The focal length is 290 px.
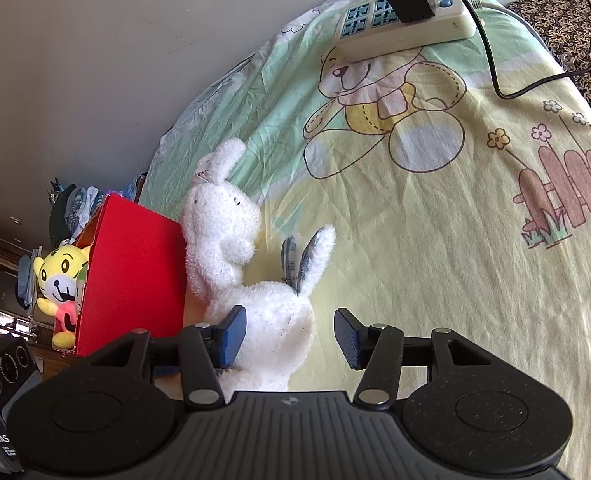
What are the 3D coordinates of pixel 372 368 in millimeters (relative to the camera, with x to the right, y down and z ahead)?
(20, 34, 69)

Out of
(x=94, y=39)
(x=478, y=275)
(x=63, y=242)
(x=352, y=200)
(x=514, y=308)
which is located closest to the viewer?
(x=514, y=308)

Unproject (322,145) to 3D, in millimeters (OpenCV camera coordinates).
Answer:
(27, -94, 281)

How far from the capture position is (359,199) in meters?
0.232

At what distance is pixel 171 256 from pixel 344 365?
10.21 inches

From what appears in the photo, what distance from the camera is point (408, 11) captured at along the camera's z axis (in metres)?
0.200

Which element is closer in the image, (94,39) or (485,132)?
(485,132)

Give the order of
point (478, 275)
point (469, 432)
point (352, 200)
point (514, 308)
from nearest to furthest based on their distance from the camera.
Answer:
point (469, 432) < point (514, 308) < point (478, 275) < point (352, 200)

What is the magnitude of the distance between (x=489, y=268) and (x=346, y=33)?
0.291 metres

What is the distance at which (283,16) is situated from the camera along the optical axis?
424mm

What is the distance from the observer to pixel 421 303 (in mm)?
171

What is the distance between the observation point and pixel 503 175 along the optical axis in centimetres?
15.7

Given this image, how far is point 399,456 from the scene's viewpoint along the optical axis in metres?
0.039

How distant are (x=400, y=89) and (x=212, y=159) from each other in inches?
7.60

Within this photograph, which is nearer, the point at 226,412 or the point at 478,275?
the point at 226,412

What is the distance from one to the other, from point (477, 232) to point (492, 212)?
17mm

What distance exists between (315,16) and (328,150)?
1.050ft

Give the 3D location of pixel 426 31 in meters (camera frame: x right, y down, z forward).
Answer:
(0.133, -0.210, 0.215)

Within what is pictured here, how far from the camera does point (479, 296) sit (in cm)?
14.8

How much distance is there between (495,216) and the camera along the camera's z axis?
6.08 inches

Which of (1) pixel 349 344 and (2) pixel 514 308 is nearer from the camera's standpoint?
(1) pixel 349 344

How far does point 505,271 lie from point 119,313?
34.7 cm

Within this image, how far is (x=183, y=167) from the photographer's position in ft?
1.648
